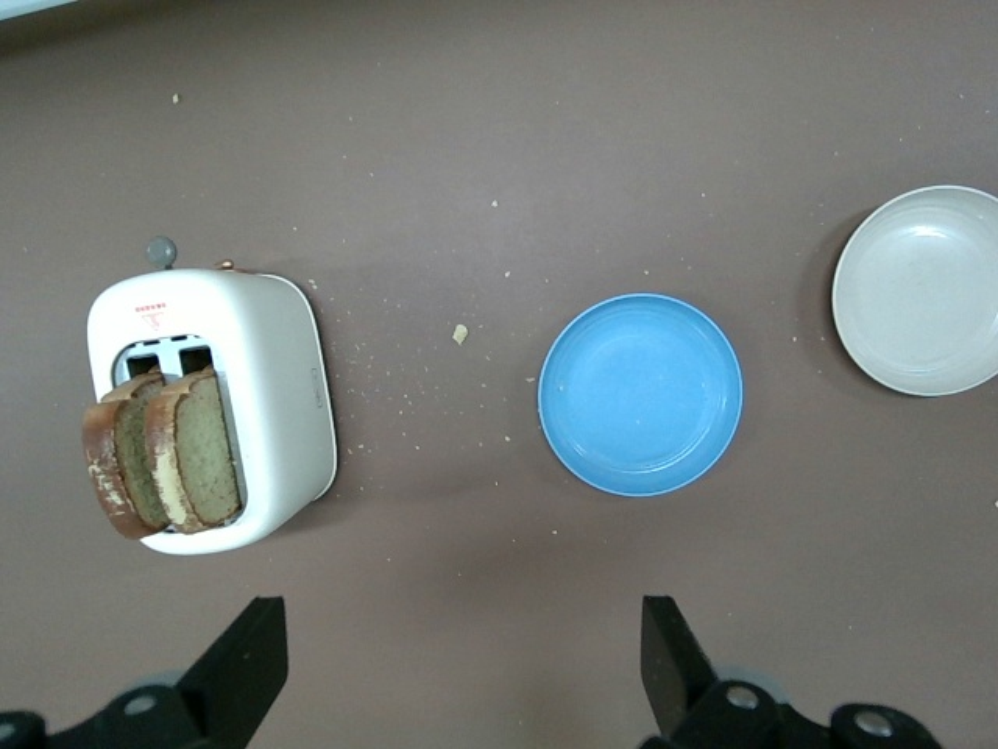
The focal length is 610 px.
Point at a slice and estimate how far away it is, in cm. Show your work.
Pixel: (119, 472)
Endpoints: (122, 383), (127, 536)
Span in pixels = √((127 - 122)² + (536 - 383)²) = 153 px
Real span ≈ 10.6 cm
Distance from the camera = focal length · real span / span in pixels = 610 · 10.6 / 153 = 42.3 cm
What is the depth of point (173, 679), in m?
0.656
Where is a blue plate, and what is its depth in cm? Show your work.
Pixel: (640, 389)
Endpoints: (538, 394), (741, 394)
Span in pixels = 741 - 538 = 203 px
Real span ≈ 19.7 cm
Distance from the camera = focal length · real span / span in pixels = 610 · 19.7 / 203 = 59.2 cm
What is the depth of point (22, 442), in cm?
63.3
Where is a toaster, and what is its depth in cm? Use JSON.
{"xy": [181, 320], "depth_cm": 44.9}
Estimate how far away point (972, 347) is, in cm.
58.1
